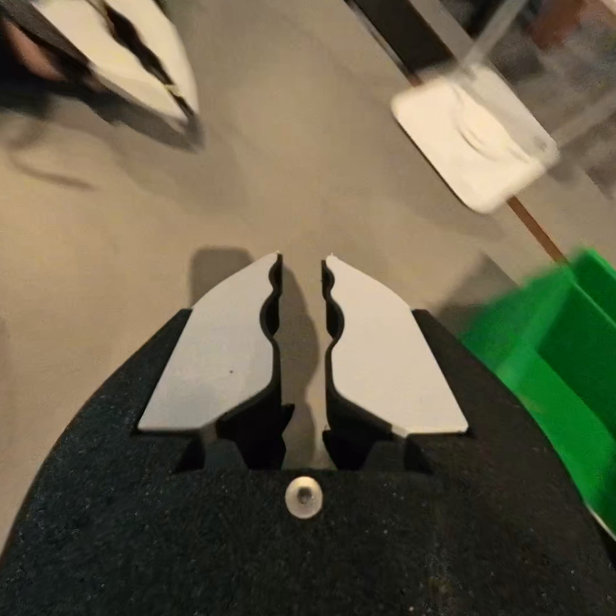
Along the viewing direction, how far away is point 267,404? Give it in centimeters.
It's 7.1 cm away.
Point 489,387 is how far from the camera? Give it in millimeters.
Roughly 73 mm.
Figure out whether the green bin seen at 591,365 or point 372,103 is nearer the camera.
Going with the green bin seen at 591,365.
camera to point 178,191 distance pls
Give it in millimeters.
264 mm from the camera.
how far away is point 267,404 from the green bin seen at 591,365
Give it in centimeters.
approx 35.5 cm
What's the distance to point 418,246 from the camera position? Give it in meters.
About 0.324 m.
